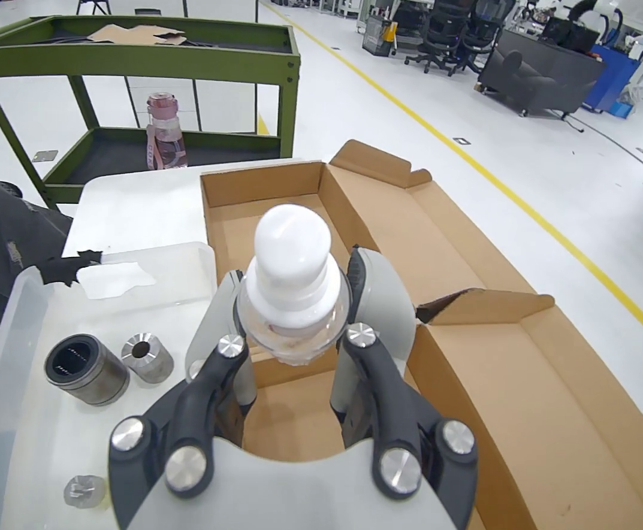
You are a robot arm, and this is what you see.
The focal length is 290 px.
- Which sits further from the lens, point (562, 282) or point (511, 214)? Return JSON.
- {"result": "point (511, 214)"}
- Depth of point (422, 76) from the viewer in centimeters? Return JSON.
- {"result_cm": 330}
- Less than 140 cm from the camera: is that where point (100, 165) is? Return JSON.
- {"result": true}
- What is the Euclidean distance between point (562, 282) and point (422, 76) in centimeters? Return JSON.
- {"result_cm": 299}
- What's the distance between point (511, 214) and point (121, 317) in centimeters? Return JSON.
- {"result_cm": 190}
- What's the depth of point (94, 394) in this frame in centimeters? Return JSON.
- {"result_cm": 26}
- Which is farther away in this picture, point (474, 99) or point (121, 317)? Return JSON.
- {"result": "point (474, 99)"}
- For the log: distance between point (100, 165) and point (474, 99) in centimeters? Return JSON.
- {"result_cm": 343}
